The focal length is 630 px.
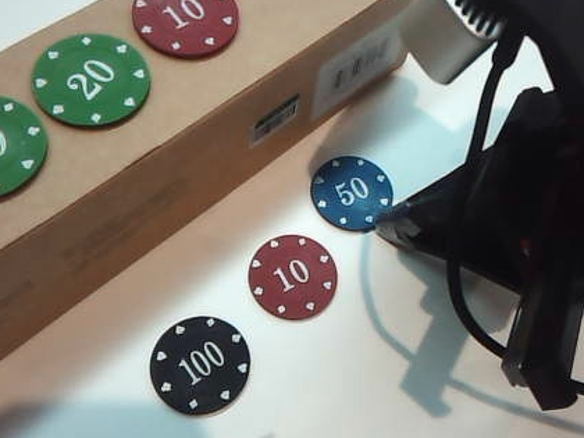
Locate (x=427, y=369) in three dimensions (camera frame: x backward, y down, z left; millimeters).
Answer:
(-261, 63, -57)

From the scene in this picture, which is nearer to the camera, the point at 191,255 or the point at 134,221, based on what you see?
the point at 134,221

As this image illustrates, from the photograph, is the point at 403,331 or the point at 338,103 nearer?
the point at 403,331

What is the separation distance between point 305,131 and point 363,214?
0.159ft

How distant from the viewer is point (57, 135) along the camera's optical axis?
21.4cm

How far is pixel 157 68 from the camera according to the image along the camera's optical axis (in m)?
0.230

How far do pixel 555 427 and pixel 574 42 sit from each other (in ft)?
0.525

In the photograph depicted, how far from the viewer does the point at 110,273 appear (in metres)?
0.258

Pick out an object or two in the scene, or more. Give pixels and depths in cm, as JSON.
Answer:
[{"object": "red chip", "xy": [292, 276], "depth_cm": 27.0}, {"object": "black chip", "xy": [202, 365], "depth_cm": 25.0}, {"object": "long brown box", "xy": [85, 170], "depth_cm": 21.0}]

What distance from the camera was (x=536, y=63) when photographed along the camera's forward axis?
339 mm

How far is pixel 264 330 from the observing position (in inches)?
10.27

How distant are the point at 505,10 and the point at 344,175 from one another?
0.432 ft

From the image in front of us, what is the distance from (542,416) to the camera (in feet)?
0.843

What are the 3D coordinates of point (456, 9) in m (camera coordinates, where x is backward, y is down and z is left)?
(-0.174, -0.058, -0.046)

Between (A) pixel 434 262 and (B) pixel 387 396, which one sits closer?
(B) pixel 387 396

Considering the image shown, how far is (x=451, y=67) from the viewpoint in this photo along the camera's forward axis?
190 millimetres

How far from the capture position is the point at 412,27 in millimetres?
191

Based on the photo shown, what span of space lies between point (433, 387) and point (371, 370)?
2.6 centimetres
